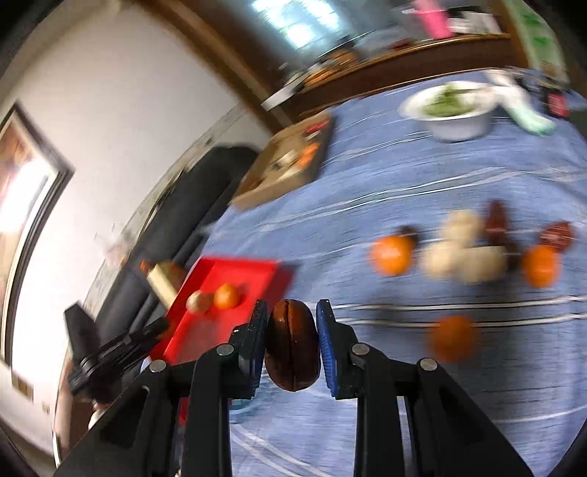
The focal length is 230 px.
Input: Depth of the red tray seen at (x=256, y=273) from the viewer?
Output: 32.3 cm
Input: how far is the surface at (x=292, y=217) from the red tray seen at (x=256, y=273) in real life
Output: 10.7 cm
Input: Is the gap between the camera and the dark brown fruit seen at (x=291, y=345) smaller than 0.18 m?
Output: yes
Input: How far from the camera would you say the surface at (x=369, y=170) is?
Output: 30.9 cm
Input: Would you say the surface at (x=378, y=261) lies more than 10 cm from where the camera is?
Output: yes
